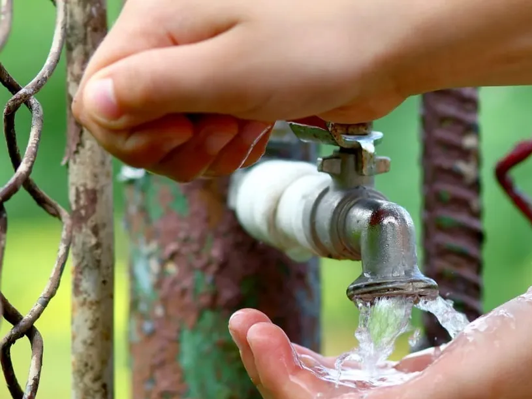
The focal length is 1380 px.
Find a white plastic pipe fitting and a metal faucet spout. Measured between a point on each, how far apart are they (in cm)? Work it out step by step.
White plastic pipe fitting: at (279, 204), depth: about 48.2 cm
Metal faucet spout: at (384, 252), depth: about 40.9 cm
Offset in the image plane: about 4.1 cm
Depth offset = 48.2 - 40.9 = 7.3 cm
Straight-line distance = sqrt(offset in the image plane^2 + depth offset^2) = sqrt(4.1^2 + 7.3^2) = 8.4 cm
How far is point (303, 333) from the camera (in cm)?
52.9
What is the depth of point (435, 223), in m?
0.54
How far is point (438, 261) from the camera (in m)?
0.54
